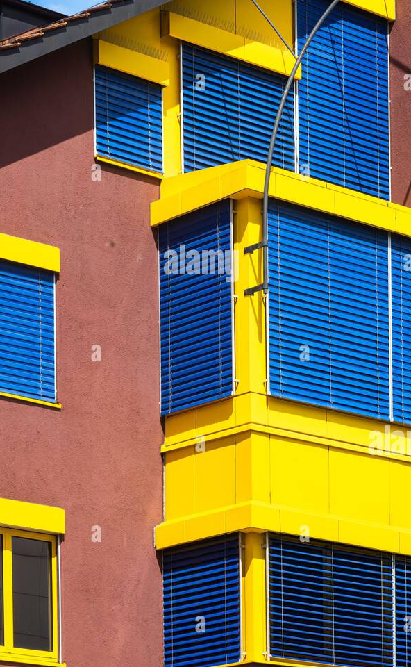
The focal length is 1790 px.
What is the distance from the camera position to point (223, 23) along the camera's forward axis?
87.3 feet

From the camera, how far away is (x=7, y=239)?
23239 millimetres

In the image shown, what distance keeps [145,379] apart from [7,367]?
2.23 metres

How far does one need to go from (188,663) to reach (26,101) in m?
7.73

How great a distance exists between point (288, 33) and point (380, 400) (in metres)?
6.39

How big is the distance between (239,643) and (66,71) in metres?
8.12

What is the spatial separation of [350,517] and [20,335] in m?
4.98

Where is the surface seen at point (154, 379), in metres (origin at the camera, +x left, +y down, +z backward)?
(0.70, 0.63, -24.47)

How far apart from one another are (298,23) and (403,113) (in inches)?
86.9

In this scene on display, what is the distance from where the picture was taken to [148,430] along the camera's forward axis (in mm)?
24250

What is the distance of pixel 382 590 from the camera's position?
78.4 feet

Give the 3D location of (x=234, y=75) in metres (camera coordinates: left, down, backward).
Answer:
(-0.43, -3.84, -26.57)

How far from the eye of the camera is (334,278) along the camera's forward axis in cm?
2438

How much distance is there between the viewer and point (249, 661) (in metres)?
22.2

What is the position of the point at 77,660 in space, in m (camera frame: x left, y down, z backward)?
(1.61, 4.11, -22.62)

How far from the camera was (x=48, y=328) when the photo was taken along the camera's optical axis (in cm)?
2347

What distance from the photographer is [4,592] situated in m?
22.3

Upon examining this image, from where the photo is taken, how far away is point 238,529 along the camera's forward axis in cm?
2276
